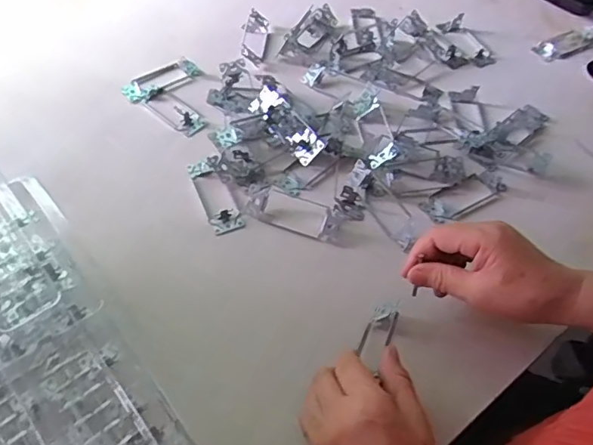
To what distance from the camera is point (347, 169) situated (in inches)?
24.02

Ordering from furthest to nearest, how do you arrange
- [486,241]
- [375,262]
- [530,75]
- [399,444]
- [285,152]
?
[530,75]
[285,152]
[375,262]
[486,241]
[399,444]

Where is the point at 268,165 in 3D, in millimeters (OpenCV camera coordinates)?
(-32, -64, 608)

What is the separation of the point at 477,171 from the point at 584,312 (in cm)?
22.5

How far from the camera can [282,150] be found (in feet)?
2.010

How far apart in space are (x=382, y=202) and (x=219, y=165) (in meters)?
0.182

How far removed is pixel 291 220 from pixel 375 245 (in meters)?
0.092

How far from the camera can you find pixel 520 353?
492 millimetres

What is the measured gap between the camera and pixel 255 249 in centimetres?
56.4

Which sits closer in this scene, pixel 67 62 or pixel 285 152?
pixel 285 152

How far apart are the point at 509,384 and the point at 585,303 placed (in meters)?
0.105

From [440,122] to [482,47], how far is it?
0.159 m

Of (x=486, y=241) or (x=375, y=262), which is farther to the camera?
(x=375, y=262)

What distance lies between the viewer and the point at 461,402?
1.518ft

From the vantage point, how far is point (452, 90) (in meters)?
0.676

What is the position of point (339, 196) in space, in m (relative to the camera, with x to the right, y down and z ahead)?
(0.046, -0.027, 0.573)

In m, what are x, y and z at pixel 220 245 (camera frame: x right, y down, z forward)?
(-0.080, 0.024, 0.564)

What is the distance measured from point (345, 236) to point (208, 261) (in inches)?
5.80

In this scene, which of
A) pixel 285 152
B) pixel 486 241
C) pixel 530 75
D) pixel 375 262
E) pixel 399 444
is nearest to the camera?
pixel 399 444

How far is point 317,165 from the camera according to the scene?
61.2cm

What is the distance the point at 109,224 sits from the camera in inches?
22.52

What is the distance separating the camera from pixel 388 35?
2.390 ft

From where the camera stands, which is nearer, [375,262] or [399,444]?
[399,444]
